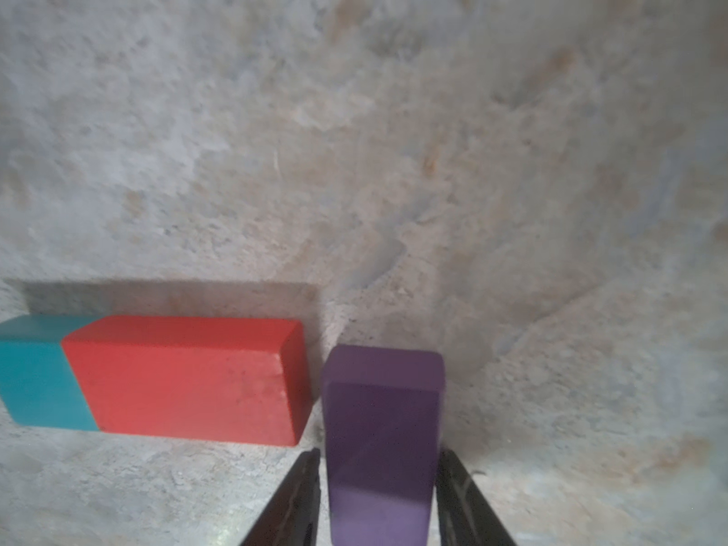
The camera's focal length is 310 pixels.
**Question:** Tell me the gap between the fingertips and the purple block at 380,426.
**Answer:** Around 2.8 centimeters

